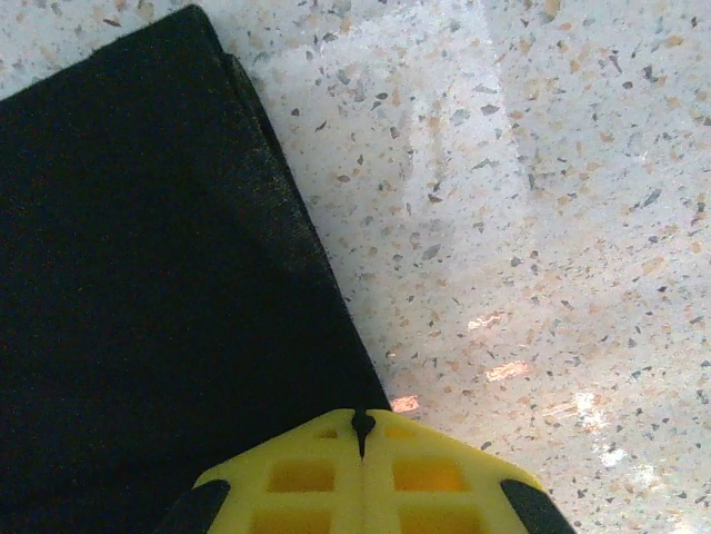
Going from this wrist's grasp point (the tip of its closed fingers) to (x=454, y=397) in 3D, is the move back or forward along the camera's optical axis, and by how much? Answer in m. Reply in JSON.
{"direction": "forward", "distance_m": 0.023}

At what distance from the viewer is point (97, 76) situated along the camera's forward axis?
8.9 centimetres

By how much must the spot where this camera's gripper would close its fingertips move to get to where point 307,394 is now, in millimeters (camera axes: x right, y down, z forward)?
(-14, -4, 15)

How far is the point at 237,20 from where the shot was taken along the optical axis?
0.088 m

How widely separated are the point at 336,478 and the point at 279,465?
0.011m

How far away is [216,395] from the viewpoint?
4.28 inches

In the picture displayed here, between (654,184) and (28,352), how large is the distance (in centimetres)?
15.6

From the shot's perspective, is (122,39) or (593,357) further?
(593,357)

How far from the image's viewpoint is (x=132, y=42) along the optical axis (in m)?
0.088

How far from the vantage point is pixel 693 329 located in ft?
0.365

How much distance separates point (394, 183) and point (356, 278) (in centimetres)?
2.4

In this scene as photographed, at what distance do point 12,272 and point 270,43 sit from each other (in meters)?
0.079

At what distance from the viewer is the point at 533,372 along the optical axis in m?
0.114

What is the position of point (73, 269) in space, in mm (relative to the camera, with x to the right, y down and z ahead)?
(-66, 0, 100)

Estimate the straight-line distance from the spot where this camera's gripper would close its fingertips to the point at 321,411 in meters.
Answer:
0.020

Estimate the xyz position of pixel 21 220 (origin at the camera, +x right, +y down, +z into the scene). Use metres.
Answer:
(-0.076, -0.011, 0.097)

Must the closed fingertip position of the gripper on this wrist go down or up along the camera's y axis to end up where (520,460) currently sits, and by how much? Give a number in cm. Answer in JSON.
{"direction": "down", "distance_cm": 1.9}

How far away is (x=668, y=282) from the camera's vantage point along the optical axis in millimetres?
107

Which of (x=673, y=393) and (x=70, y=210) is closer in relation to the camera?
(x=70, y=210)

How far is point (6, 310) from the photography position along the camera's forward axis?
0.103 metres

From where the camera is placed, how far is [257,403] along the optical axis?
10.9 centimetres

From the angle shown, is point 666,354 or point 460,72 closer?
point 460,72

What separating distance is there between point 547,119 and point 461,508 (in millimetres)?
80

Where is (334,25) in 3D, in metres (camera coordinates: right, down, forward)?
(-0.005, -0.051, 0.089)

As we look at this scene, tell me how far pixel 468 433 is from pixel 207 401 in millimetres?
70
